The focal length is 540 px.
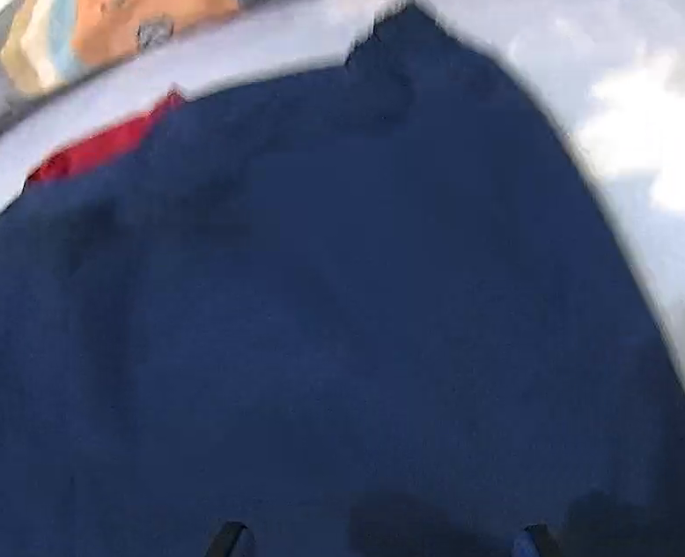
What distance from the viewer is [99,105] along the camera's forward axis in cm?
48.5

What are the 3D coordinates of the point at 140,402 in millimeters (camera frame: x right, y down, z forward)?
(-86, 49, 215)

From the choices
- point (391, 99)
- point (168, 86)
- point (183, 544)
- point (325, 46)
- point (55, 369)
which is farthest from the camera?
point (168, 86)

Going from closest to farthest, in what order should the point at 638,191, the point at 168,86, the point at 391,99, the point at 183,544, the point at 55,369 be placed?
the point at 183,544, the point at 638,191, the point at 55,369, the point at 391,99, the point at 168,86

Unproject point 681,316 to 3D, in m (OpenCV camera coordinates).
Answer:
(0.129, 0.009, 0.179)

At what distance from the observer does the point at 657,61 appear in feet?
0.869

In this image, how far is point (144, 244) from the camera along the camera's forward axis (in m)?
0.274

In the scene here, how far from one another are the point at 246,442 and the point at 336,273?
78mm

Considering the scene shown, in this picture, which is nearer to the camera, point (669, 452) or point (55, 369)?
point (669, 452)

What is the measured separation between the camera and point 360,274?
0.729ft

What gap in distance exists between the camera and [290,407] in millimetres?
194

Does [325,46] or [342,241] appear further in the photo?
[325,46]

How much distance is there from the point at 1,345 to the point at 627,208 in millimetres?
327

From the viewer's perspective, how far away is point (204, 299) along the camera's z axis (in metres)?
0.236

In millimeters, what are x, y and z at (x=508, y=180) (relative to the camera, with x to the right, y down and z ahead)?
(68, -43, 218)

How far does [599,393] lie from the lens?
0.162 m

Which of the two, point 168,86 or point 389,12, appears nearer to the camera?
point 389,12

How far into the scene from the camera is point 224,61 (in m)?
0.434

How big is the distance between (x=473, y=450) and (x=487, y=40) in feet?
0.886

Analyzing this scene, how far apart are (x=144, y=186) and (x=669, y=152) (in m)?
0.287

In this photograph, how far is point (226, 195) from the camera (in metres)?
0.285

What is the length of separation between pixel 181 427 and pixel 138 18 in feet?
1.441
